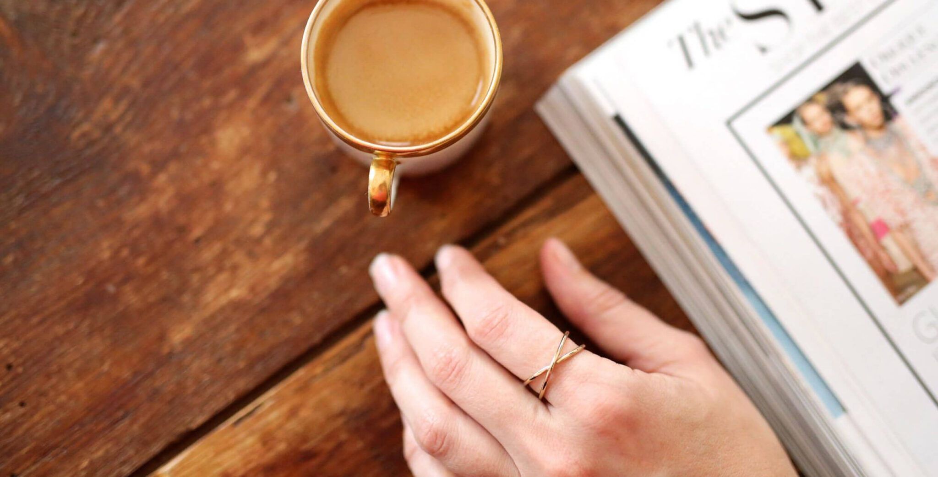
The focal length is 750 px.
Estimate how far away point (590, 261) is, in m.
0.301
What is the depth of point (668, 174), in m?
0.277
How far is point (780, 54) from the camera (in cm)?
27.5
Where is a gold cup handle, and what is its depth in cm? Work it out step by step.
Position in the image: (382, 185)
Endpoints: (380, 216), (384, 154)
Span in pixels = √((384 − 380)² + (216 − 154)²) = 62 px
Physical span ≈ 1.9 cm
Depth = focal length × physical span / span in pixels = 750 × 1.9 / 62 = 23.0 cm
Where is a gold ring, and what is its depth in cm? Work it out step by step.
Position in the image: (553, 364)
Endpoints: (537, 398), (569, 332)
Span in pixels = √((569 − 537)² + (398 − 332)²) = 73 px
Physical span ≈ 2.4 cm
Depth = focal length × physical span / span in pixels = 750 × 2.4 / 73 = 24.7 cm
